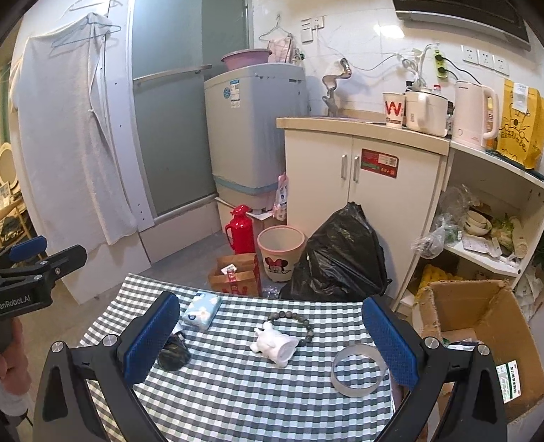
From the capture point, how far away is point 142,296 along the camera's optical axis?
1.353 ft

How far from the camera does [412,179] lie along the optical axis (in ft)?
2.08

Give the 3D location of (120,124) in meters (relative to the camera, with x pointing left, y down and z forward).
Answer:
(0.820, -0.538, 0.903)

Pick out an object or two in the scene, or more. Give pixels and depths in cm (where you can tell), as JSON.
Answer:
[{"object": "white figurine", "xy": [274, 344], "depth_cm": 28.0}, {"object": "metal ring", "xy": [357, 370]}, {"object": "cardboard box", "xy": [485, 333]}, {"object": "bead bracelet", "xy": [294, 326]}]

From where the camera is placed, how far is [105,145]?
2.772 ft

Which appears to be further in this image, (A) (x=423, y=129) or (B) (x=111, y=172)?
(B) (x=111, y=172)

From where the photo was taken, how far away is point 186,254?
140.7 cm

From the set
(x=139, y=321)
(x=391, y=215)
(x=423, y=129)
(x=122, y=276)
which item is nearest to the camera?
(x=139, y=321)

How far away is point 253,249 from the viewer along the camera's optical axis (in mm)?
1230

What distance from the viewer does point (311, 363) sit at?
0.941 ft

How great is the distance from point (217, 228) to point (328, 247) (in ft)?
3.25

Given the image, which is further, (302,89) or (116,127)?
(302,89)

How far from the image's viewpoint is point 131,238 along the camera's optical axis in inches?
44.75

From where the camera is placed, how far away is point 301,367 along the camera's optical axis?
0.929 ft

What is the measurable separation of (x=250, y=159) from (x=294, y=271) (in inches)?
22.81

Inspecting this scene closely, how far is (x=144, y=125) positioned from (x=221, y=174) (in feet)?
1.87

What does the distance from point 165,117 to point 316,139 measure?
88.8 centimetres

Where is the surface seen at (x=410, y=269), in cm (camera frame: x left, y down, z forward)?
(-56.6, 19.3, 75.6)
